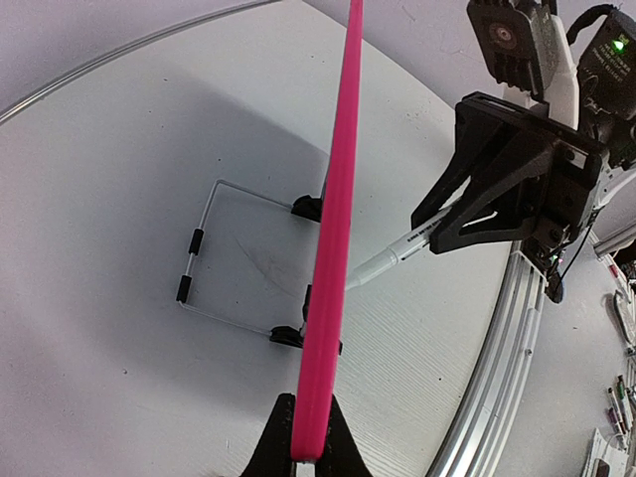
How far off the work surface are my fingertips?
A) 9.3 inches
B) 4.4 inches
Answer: A
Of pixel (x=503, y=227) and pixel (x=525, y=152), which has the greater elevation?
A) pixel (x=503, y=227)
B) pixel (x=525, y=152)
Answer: B
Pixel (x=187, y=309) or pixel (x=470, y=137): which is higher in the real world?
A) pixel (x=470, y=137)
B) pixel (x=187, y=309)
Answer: A
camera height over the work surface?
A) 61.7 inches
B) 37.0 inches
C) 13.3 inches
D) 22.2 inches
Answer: C
